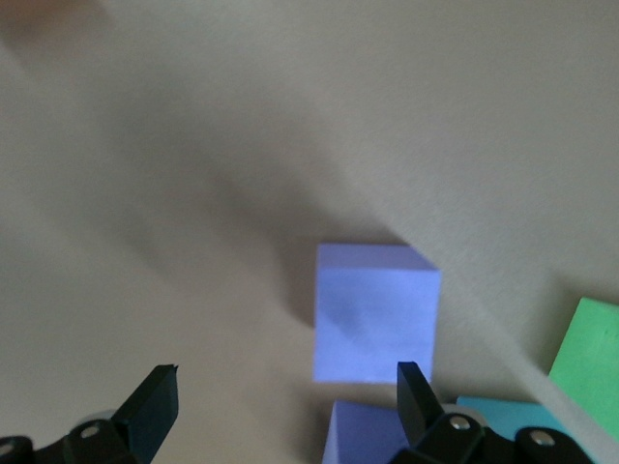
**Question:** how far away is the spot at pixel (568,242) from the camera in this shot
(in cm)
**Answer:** 23.0 centimetres.

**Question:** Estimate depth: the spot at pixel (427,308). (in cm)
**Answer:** 18.1 centimetres.

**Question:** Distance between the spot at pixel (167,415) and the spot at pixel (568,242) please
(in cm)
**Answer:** 24.0 centimetres.

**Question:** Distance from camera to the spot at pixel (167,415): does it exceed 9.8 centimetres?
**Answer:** Yes.

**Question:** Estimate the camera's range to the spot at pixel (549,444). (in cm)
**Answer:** 9.2 centimetres.

